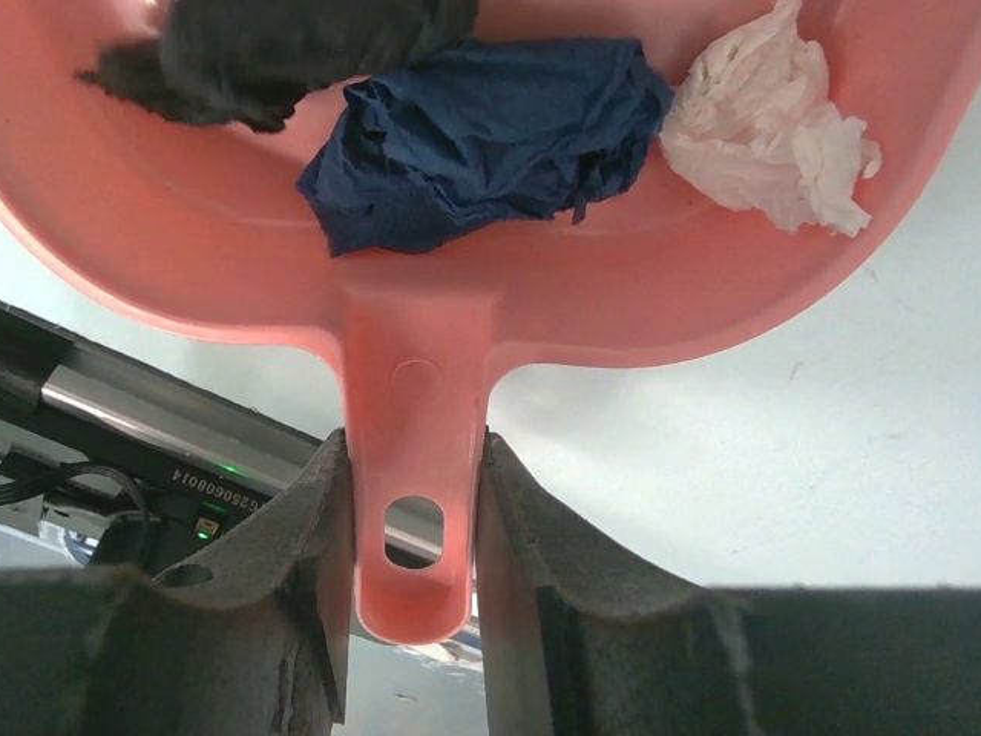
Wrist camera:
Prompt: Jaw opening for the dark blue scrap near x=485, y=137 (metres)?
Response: 0.029 metres.

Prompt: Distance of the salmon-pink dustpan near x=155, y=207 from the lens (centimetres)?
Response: 12.3 centimetres.

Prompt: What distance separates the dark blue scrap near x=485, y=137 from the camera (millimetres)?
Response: 105 millimetres.

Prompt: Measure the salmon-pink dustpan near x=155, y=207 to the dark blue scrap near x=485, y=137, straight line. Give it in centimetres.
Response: 6.3 centimetres.

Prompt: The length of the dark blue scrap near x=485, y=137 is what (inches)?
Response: 2.5 inches.

